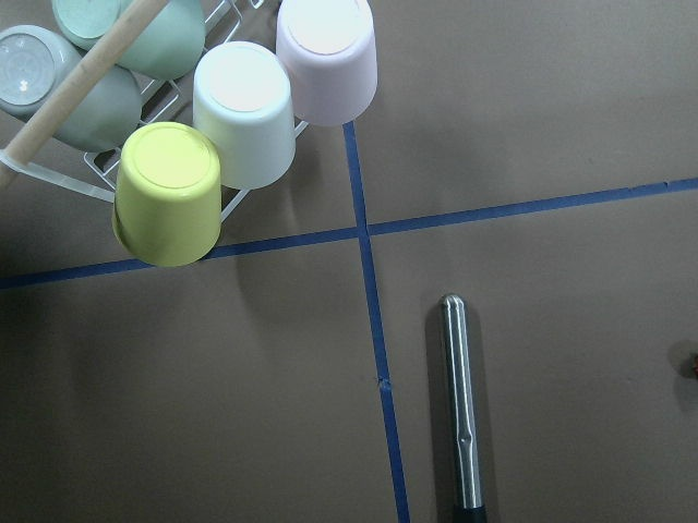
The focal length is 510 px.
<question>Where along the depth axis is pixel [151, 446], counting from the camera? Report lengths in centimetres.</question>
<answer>Its depth is about 44.2 cm.</answer>
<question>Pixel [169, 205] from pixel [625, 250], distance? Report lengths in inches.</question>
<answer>It comes to 14.6 in.</answer>
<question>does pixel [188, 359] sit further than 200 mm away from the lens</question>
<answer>yes</answer>
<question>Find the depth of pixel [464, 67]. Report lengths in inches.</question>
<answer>The camera is 17.7 in from pixel [464, 67].</answer>
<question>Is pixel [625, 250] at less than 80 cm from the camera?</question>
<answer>yes</answer>
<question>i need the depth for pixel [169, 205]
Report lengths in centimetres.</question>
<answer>29.9 cm or so.</answer>
